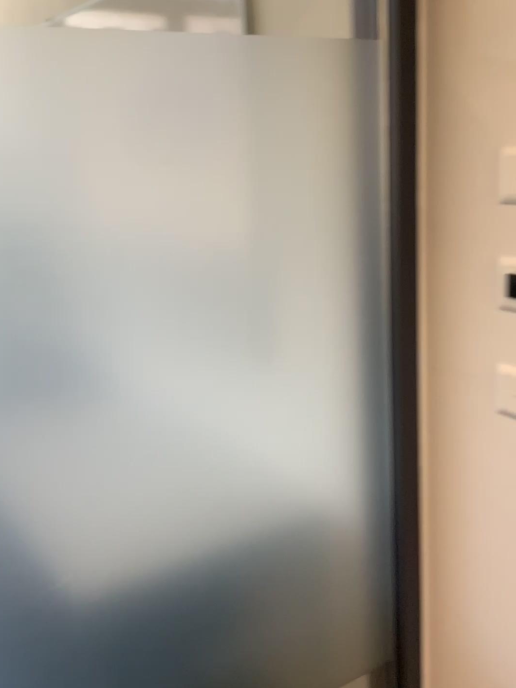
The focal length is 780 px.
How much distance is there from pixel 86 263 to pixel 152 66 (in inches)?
12.0

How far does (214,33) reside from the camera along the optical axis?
4.16 ft

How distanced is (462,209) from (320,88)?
1.07 feet

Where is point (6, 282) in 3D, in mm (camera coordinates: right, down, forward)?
(-348, -86, 1091)

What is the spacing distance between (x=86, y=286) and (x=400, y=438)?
72 centimetres

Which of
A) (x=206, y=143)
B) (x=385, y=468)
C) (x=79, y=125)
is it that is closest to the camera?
(x=79, y=125)

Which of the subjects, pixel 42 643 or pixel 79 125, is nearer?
pixel 79 125

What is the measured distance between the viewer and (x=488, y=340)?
137 centimetres

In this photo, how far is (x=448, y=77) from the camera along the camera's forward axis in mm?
1341

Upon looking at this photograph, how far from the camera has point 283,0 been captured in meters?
1.72

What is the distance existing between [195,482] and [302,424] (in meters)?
0.23

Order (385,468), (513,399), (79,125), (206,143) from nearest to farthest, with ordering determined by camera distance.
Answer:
(79,125)
(206,143)
(513,399)
(385,468)

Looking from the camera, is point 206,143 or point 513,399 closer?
point 206,143

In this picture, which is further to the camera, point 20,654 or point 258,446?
point 258,446

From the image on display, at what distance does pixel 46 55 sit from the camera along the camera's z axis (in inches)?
41.9

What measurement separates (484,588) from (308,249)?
728mm

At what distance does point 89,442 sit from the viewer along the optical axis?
120cm

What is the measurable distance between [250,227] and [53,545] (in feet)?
1.90

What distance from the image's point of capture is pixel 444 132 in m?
1.37

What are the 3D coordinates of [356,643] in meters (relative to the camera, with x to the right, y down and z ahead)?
(0.20, 0.60, 1.60)

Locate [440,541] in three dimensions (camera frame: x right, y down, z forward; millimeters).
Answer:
(367, 396, 1578)

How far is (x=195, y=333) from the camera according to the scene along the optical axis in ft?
4.14

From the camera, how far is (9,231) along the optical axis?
108 centimetres
